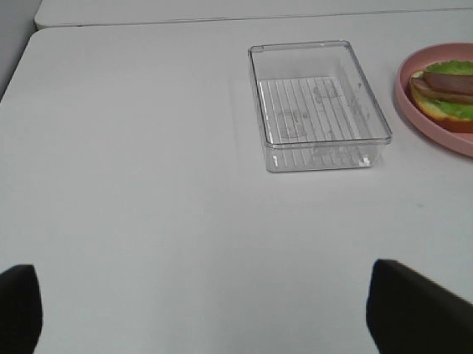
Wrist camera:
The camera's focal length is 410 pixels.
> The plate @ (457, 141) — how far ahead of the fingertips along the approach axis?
34.1 centimetres
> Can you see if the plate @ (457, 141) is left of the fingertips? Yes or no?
no
